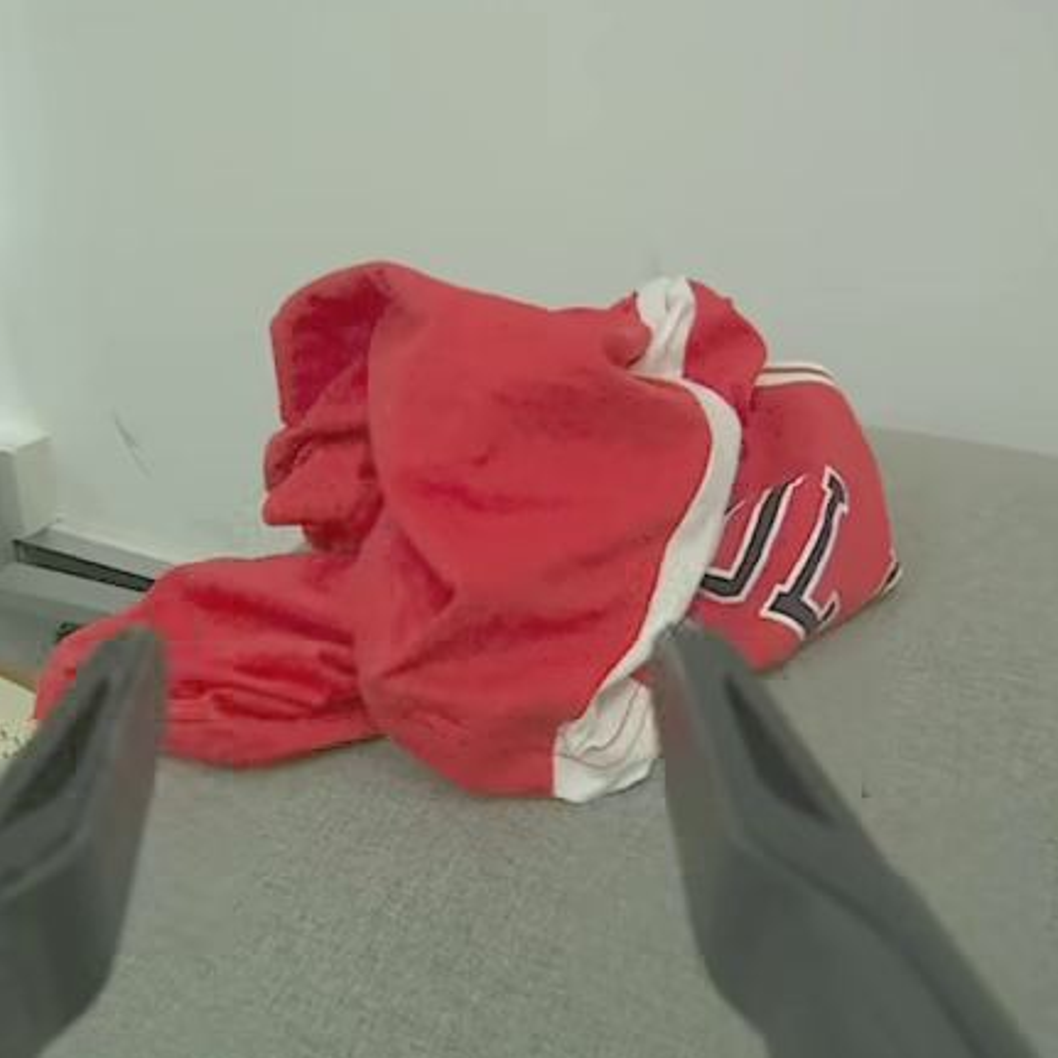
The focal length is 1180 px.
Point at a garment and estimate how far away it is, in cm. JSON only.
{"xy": [514, 519], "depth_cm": 32.4}
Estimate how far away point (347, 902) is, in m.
0.303
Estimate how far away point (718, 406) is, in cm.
35.4
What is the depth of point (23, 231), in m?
0.963
